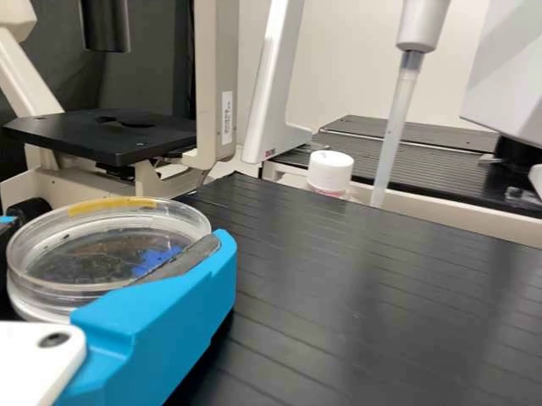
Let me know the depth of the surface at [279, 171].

~16.3 inches

